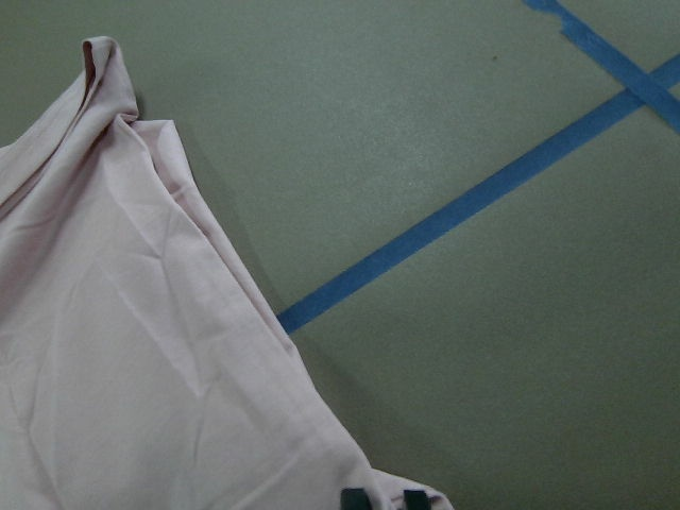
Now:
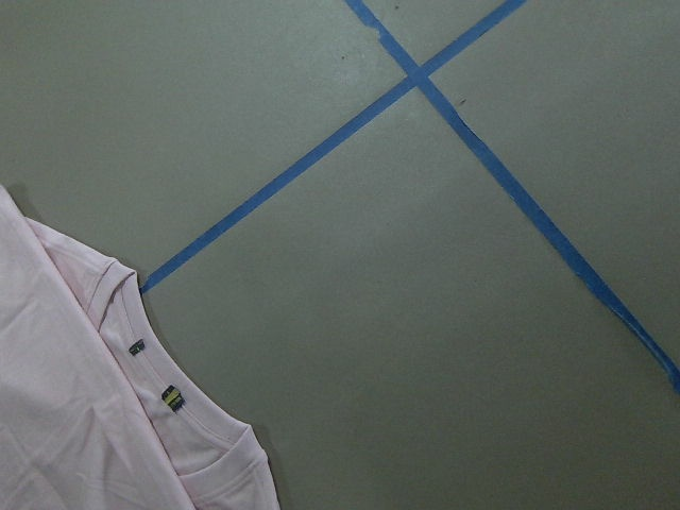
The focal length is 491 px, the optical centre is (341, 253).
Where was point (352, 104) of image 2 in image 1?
[516, 133]
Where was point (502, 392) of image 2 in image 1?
out of view
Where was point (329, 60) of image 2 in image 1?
[469, 62]
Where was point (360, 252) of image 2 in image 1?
[558, 423]
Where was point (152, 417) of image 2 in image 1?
out of view
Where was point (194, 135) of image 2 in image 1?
[224, 175]
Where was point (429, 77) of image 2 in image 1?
[669, 91]
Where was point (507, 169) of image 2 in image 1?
out of view
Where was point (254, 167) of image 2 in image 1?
[328, 234]
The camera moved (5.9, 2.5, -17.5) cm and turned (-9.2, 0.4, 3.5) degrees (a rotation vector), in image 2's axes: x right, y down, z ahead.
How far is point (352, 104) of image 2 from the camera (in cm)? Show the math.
Match in image 1: (516, 133)
Lens distortion: small
Without the rotation = (516, 133) rotated by (9.2, -0.4, -3.5) degrees = (511, 34)
Shift in x = 511 − 352 = 159 px
Pixels from centre = 511 − 341 = 170 px
Depth = (focal length × move right − pixels from centre × move ahead) ÷ shift = (491 × 5.9 − 170 × (-17.5)) ÷ 159 = (2896.9 − (-2975)) ÷ 159 = 5871.9 ÷ 159 = 36.9 cm
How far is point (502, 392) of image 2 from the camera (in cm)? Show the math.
Match in image 1: out of view, so can't triangulate
Estimated depth ≈ 29.9 cm
